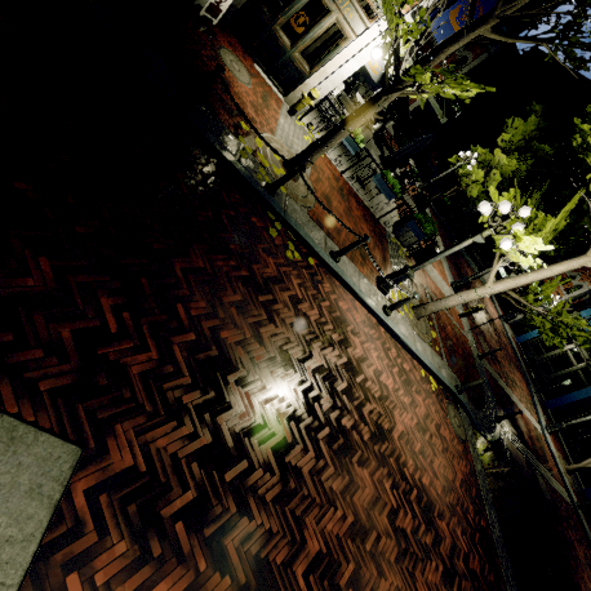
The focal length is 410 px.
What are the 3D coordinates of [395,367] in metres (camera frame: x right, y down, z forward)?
(2.17, 1.53, 8.94)

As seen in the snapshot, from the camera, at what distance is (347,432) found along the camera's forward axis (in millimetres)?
6309

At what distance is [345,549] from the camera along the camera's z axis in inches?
203

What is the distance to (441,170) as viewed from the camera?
31.7 m

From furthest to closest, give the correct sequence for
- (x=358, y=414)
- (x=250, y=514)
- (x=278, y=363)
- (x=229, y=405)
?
(x=358, y=414) → (x=278, y=363) → (x=229, y=405) → (x=250, y=514)

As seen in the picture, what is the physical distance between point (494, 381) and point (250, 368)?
14.5 metres

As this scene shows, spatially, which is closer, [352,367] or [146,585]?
[146,585]

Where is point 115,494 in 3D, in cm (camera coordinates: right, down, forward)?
(-137, 151, 336)

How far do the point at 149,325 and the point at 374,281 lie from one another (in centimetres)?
670

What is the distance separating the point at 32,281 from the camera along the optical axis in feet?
11.6

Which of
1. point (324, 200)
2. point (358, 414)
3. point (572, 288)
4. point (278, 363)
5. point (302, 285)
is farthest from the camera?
point (572, 288)

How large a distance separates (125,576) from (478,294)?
9394 millimetres

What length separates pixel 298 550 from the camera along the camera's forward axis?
457cm

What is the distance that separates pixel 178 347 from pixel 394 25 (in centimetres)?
592

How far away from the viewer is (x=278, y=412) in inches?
207

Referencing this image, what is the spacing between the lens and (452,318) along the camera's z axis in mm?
14979

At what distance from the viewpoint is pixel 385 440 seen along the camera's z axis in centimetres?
713

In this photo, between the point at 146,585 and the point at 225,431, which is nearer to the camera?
the point at 146,585

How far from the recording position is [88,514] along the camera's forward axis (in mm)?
3159

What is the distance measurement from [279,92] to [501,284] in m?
7.57

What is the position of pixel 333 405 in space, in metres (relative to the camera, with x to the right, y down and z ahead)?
(0.59, 1.64, 6.33)

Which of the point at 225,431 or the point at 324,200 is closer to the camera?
the point at 225,431

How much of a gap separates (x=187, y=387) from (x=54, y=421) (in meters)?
1.29
